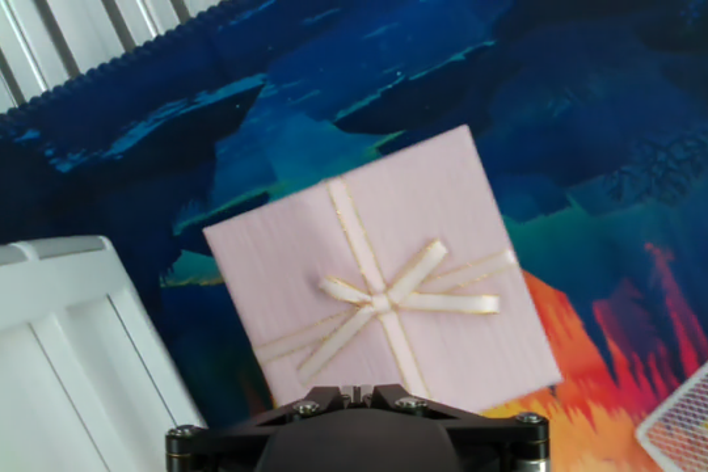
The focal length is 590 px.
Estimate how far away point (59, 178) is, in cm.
38.4
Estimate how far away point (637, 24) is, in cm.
38.4
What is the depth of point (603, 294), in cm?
39.6
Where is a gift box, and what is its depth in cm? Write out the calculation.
Pixel: (370, 268)
Edge pixels: (256, 355), (513, 253)
Apparent size = √((513 - 256)² + (355 - 253)²) = 277 px
Actual size ≈ 14.4 cm
Distance = focal length · actual size / apparent size = 590 · 14.4 / 277 = 30.7 cm
